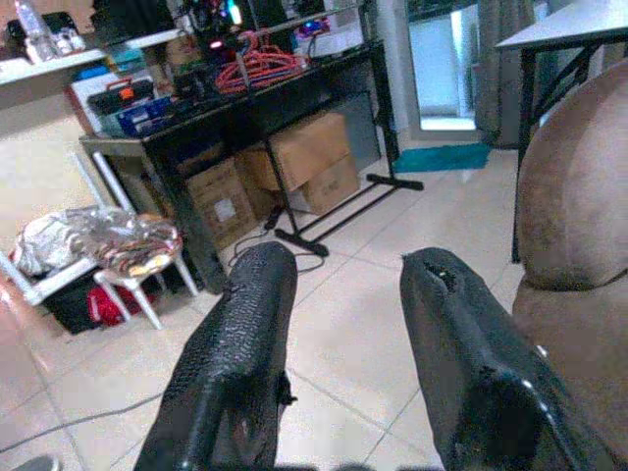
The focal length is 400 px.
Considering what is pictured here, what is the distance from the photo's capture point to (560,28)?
1.072 meters

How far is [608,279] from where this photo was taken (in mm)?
737

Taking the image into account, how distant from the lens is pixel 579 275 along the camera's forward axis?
72.0cm

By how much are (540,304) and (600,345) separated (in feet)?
0.431

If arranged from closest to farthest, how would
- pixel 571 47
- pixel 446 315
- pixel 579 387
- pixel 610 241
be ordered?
pixel 446 315
pixel 579 387
pixel 610 241
pixel 571 47

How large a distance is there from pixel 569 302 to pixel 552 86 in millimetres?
709

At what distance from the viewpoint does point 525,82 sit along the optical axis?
1079 millimetres

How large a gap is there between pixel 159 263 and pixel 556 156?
1.294 metres

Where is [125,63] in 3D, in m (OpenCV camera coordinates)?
(-0.851, -0.743, 1.727)

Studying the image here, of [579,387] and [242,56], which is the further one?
[242,56]

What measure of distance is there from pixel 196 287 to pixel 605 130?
1.500m

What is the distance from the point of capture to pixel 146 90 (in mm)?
1725

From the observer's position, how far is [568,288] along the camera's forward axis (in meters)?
0.739

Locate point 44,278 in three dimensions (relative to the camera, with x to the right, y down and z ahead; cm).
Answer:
(-112.5, 17.9, 161.5)

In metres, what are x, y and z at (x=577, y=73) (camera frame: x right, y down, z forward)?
(0.745, -0.468, 1.161)

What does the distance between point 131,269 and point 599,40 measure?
5.028 ft

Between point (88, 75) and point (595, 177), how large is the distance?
184.5 centimetres

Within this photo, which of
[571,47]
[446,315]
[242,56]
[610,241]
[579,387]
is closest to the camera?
[446,315]

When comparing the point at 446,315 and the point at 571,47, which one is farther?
the point at 571,47

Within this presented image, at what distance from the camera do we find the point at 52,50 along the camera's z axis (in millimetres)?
1748

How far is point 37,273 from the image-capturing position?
160.2 centimetres

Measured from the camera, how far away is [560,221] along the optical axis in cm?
68.4

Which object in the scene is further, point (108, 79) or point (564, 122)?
point (108, 79)
